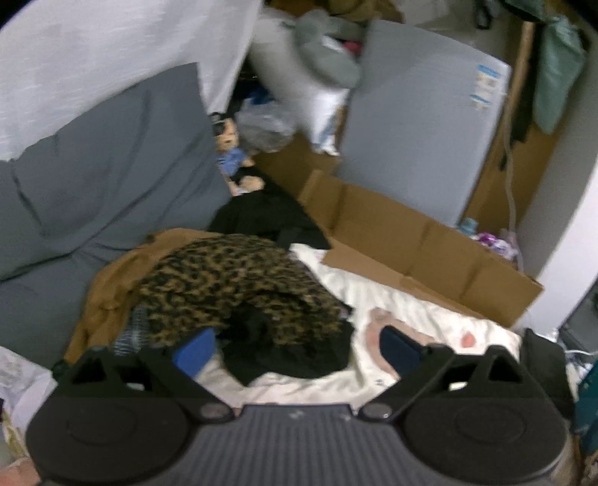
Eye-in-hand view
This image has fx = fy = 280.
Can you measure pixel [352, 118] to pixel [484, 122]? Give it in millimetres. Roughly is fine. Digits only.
423
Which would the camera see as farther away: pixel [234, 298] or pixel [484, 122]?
pixel [484, 122]
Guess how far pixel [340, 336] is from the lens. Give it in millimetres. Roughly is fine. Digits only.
587
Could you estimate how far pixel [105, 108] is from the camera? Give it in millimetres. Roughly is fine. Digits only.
395
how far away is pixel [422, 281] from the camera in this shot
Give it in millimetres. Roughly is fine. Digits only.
875
